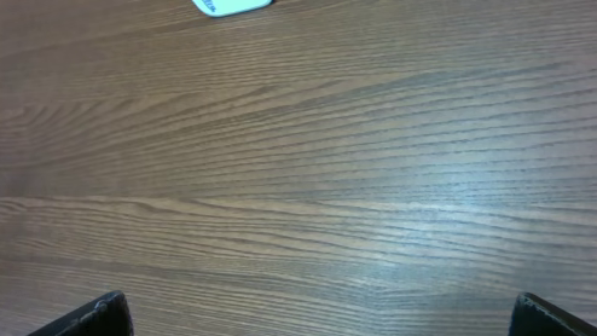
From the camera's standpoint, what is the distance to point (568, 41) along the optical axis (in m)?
0.317

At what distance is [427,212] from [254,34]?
0.869ft

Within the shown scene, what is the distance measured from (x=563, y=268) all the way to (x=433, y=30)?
0.760 ft

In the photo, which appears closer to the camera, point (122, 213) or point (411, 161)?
point (411, 161)

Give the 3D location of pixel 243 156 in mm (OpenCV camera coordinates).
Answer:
(-56, -12, 409)

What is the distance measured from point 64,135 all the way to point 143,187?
0.498 feet

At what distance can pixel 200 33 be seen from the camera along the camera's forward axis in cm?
46.4

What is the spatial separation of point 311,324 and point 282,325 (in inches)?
1.11

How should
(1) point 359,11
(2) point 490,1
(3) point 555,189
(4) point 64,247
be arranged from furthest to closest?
(4) point 64,247 → (1) point 359,11 → (2) point 490,1 → (3) point 555,189

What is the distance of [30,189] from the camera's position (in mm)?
514

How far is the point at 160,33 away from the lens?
1.600 ft

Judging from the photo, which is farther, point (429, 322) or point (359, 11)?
point (359, 11)

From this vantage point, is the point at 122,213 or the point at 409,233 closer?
the point at 409,233

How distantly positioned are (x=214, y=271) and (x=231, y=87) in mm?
194

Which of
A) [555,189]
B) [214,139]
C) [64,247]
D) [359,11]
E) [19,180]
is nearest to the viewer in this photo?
[555,189]

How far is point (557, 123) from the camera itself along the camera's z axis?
0.308 metres

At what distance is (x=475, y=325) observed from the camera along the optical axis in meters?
0.301

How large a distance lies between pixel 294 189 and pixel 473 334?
7.75 inches

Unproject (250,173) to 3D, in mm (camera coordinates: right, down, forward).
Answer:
(-48, 6, 402)

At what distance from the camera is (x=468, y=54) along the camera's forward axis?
34.5 cm

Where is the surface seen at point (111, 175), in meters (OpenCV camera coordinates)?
(-0.218, 0.009, 0.468)

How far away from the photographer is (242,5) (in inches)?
17.12

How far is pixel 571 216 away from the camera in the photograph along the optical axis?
29.2 centimetres
